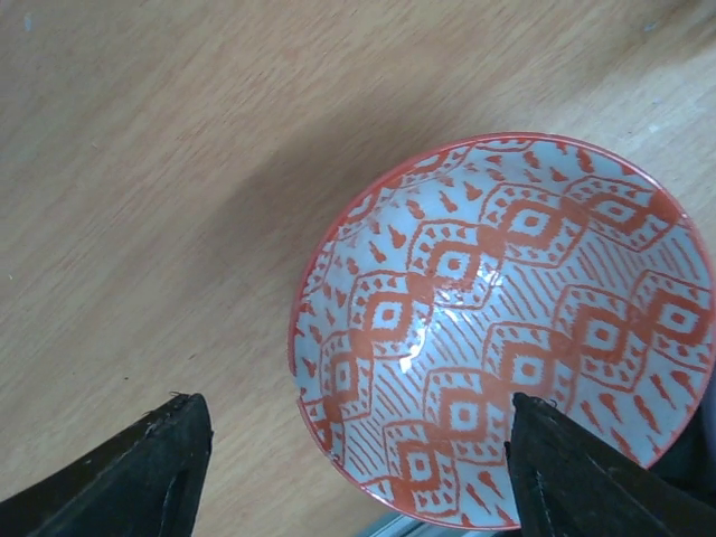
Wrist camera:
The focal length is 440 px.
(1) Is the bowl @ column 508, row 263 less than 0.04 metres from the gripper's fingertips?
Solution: no
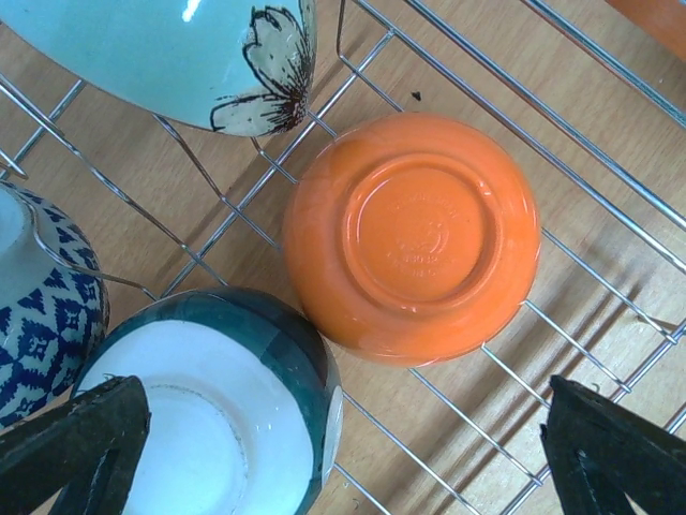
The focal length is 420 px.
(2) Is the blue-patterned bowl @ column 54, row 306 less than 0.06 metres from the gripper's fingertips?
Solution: no
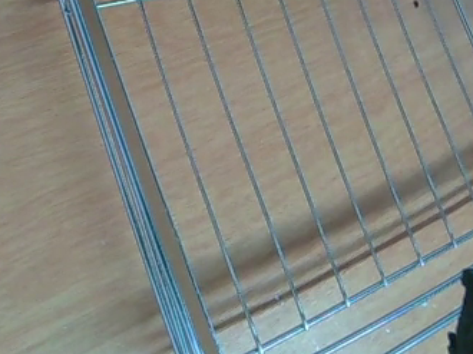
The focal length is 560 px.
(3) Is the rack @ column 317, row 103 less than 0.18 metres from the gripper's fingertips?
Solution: no
